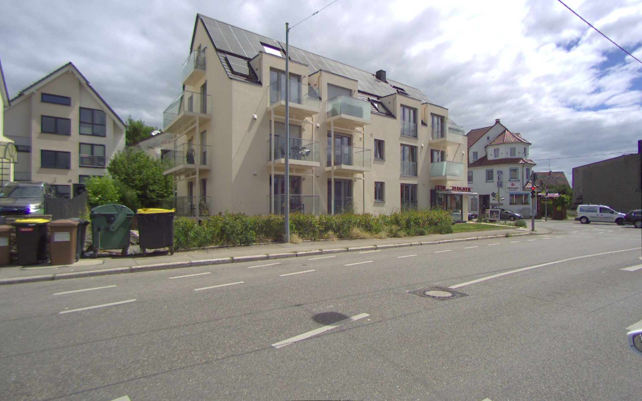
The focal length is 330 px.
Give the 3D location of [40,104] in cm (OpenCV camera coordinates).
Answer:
(-2307, -770, 2684)

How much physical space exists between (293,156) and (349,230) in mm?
6825

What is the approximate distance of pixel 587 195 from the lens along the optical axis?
5090 centimetres

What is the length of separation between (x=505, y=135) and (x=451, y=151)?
2521cm

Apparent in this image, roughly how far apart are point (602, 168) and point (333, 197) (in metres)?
46.7

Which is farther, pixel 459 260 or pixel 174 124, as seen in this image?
pixel 174 124

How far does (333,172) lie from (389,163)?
200 inches

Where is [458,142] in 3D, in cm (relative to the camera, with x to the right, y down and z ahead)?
(1165, -503, 2840)

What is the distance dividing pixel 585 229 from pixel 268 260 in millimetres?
24403

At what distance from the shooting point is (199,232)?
1091cm

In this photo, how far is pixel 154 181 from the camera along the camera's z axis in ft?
89.2

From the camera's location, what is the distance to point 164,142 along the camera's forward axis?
108 feet

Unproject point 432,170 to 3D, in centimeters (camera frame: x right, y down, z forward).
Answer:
(842, -236, 2534)

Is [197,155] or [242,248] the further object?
[197,155]

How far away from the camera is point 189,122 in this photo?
19426 millimetres

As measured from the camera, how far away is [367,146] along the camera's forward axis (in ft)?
71.3

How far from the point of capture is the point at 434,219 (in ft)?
61.9

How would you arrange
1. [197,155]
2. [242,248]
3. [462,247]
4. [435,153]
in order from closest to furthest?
[242,248] → [462,247] → [197,155] → [435,153]

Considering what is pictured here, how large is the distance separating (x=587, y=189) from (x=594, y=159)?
447cm

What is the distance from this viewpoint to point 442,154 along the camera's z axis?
89.0 feet

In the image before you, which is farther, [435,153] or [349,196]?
[435,153]

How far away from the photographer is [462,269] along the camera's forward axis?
25.8ft

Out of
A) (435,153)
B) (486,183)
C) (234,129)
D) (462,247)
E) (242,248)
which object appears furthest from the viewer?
(486,183)
